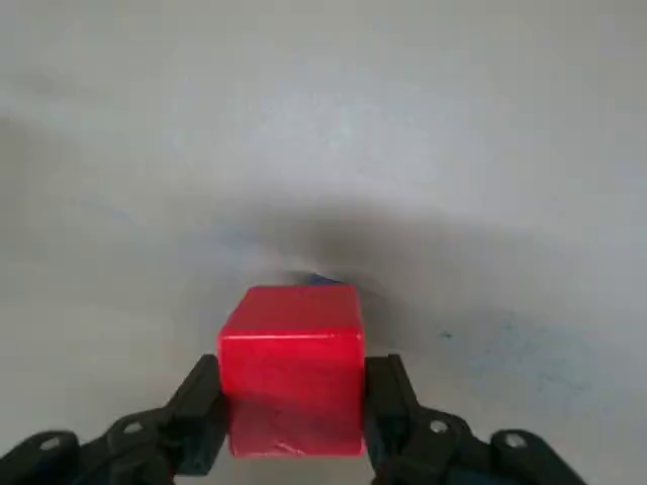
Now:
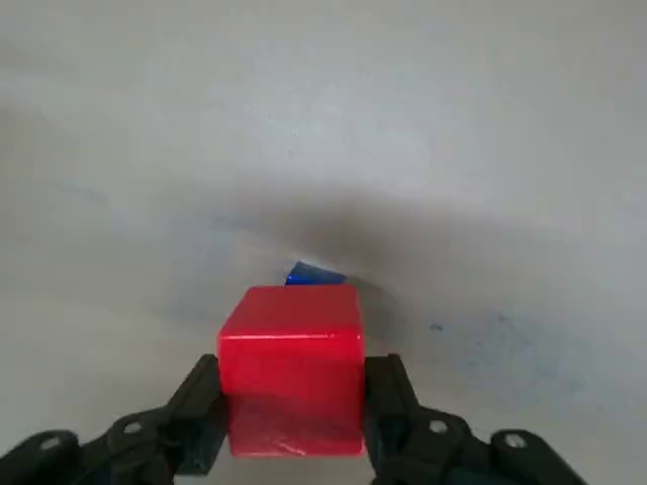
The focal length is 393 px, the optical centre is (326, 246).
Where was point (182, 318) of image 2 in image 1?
[190, 323]
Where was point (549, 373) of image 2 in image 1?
[551, 377]
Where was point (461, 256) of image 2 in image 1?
[464, 261]
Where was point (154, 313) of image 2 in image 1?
[162, 318]
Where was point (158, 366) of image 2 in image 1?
[165, 370]
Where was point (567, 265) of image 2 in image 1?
[568, 270]
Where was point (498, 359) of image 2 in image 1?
[501, 363]
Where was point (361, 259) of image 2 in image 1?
[366, 264]
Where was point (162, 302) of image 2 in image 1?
[170, 307]
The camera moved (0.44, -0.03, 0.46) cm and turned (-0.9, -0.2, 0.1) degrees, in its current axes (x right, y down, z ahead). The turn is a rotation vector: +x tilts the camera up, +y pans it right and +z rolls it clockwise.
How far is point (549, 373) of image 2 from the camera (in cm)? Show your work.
In image 1: (551, 377)
Lens distortion: small
With the camera's turn undone = (551, 377) rotated by (0.9, 0.2, -0.1) degrees = (552, 370)
Shift in x = 552 − 549 = 3 px, too small to triangulate
Depth by eye ≈ 24.3 cm
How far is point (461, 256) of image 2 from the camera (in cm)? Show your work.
In image 1: (464, 261)
Lens distortion: small
With the camera's turn undone = (464, 261) rotated by (0.9, 0.2, -0.1) degrees = (465, 255)
Shift in x = 465 − 461 = 4 px, too small to triangulate
Depth by eye ≈ 23.4 cm
